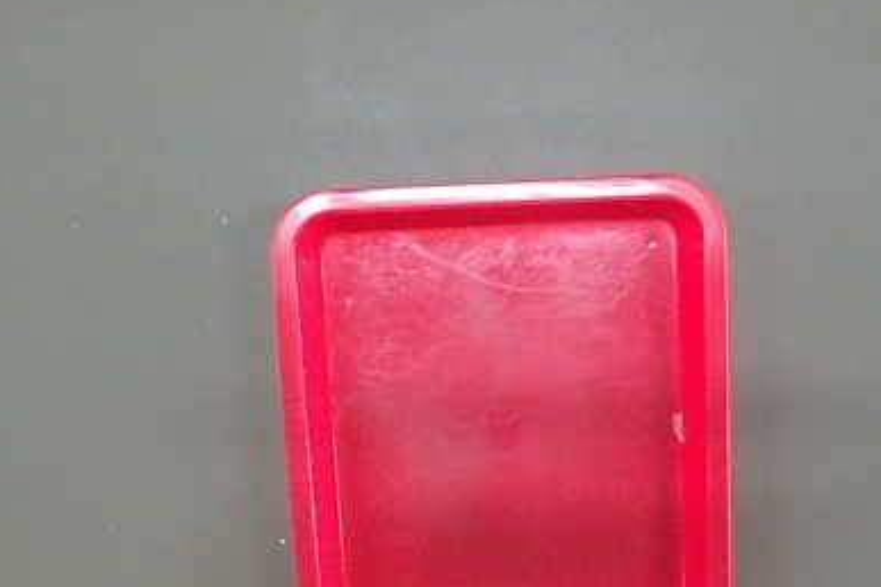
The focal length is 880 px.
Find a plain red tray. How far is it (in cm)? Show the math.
Pixel: (306, 467)
Edges: (286, 463), (730, 444)
Size in the image = sqrt((730 - 286)^2 + (463 - 444)^2) = 444 px
Actual size ≈ 27.2 cm
Distance from the camera = focal length * actual size / size in the image = 880 * 27.2 / 444 = 53.9 cm
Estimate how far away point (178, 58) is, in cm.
53.1
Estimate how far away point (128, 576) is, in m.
0.574
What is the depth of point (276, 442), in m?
0.561
